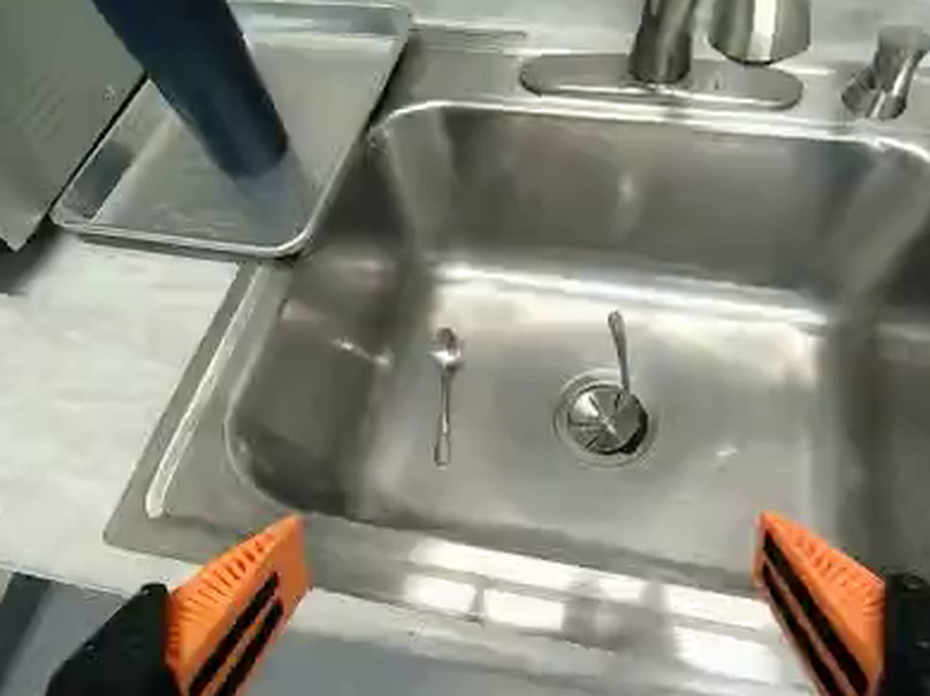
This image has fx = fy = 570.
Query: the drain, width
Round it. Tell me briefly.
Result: Best guess: 0.11 m.
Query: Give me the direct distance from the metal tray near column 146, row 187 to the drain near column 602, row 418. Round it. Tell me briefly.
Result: 0.49 m
